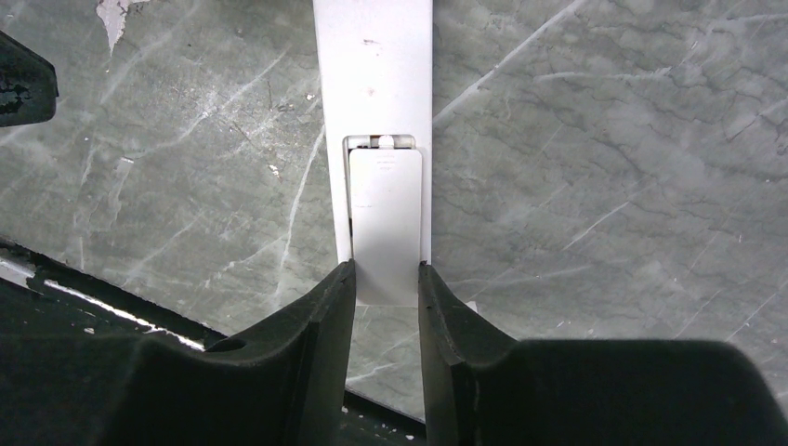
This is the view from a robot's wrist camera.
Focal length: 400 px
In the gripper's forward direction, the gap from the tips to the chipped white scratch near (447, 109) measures 45 mm.
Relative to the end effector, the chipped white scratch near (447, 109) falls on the right.
